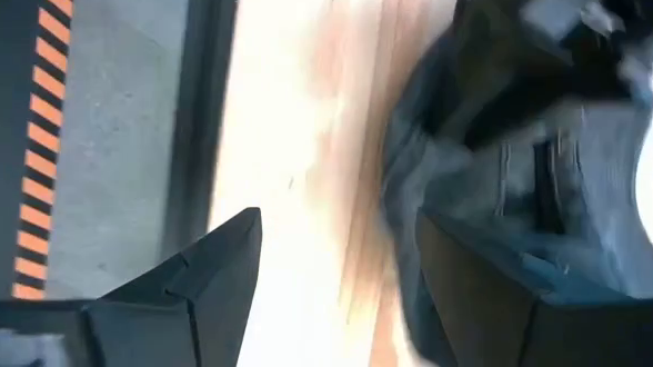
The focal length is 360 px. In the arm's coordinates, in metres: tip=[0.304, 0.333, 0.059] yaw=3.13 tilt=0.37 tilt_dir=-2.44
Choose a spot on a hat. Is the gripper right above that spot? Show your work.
Hat: pixel (581, 189)
Spot straight below the gripper: (296, 190)
Offset right in the image ≈ 0.171 m
Offset up in the image ≈ -0.006 m
Image right, in the arm's axes = (cos(yaw), sin(yaw)) = (cos(3.13), sin(3.13)) = (-1.000, 0.012)
Image up, in the arm's axes = (-sin(yaw), cos(yaw)) = (-0.012, -1.000)
Move = offset right × image right + offset up × image up = 0.171 × (-1.000, 0.012) + (-0.006) × (-0.012, -1.000) = (-0.171, 0.008) m
Goal = tip + move = (0.304, 0.333) + (-0.171, 0.008) = (0.133, 0.341) m
Distance to move = √((-0.171)² + 0.008²) = 0.171 m
Lined up (within 0.02 m)? 0.171 ≥ 0.02, so no
